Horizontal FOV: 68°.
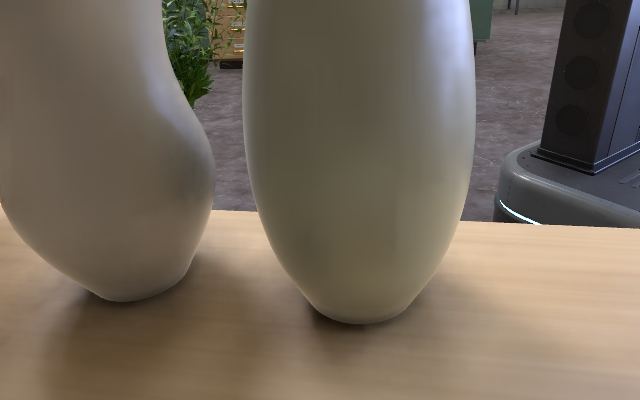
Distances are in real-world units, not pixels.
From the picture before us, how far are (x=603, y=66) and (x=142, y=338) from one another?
0.85 meters

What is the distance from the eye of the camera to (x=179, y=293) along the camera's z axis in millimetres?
311

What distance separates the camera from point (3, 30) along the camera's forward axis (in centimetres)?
21.4

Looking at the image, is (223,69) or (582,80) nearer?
(582,80)

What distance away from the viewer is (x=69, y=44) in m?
0.22

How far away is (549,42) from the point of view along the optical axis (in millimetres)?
3191

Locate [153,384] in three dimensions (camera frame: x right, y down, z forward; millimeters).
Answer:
(-87, 96, 246)

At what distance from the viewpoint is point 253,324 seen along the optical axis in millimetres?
282

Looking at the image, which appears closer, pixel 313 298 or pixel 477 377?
pixel 477 377

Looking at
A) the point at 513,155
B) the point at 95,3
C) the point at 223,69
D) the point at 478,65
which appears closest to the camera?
the point at 95,3

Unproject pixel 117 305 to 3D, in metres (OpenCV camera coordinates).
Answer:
(-0.130, 0.068, 0.304)

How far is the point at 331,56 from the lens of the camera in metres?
0.19

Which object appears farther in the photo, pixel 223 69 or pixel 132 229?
pixel 223 69

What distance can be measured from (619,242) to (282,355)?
25.2 centimetres

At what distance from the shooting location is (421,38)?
0.615 ft

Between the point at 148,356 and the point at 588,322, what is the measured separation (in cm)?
24.9

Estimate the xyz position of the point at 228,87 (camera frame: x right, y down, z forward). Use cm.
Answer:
(-49.8, -61.2, 257.4)

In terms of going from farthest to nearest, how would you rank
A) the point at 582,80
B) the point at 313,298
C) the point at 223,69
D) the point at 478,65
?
the point at 223,69 > the point at 478,65 > the point at 582,80 > the point at 313,298

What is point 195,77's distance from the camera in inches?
34.98

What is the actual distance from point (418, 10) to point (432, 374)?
0.572 ft

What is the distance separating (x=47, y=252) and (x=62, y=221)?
0.098ft

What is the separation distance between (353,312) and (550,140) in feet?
2.66

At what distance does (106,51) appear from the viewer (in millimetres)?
230
